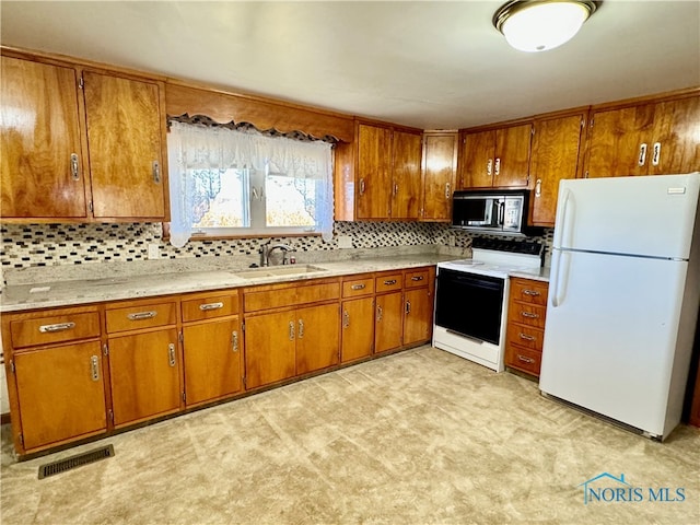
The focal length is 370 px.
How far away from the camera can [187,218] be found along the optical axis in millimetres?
2852

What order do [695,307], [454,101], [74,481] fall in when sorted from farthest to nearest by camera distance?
[454,101]
[695,307]
[74,481]

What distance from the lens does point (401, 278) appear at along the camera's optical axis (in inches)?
141

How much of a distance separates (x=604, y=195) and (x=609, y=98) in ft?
2.99

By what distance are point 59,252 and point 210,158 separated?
1193 mm

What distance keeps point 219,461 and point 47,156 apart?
6.48 feet

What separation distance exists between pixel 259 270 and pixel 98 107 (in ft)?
5.06

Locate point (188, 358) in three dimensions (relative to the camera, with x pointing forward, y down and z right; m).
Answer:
(2.47, 0.63, -1.07)

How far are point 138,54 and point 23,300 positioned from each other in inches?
57.5

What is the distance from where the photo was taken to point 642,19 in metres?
1.61

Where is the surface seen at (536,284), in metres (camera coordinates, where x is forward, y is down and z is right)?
(3.04, 0.18, 1.52)

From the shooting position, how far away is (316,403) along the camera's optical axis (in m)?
2.73

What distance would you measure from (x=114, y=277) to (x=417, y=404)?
234cm

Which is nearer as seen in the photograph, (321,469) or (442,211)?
(321,469)

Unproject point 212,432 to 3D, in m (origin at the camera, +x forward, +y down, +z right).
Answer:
(2.34, 1.07, -0.86)

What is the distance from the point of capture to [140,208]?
2.43 metres

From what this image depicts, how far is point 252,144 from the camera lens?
3.08 meters

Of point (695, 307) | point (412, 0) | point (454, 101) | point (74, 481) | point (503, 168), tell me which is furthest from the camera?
point (503, 168)

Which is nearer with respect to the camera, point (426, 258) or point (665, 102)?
point (665, 102)

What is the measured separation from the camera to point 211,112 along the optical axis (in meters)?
2.64

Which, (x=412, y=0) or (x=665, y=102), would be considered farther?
(x=665, y=102)

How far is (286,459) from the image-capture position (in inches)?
82.5

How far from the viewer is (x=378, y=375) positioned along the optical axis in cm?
320
